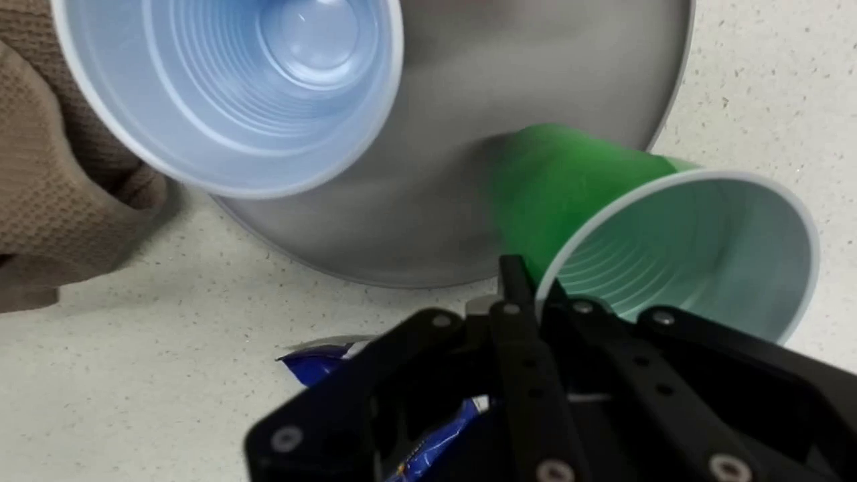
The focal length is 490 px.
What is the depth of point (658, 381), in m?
0.092
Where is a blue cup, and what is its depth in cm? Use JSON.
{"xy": [268, 88], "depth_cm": 22.2}
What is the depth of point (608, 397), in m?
0.097
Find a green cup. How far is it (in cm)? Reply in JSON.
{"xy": [556, 181], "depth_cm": 16.9}
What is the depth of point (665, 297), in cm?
19.1
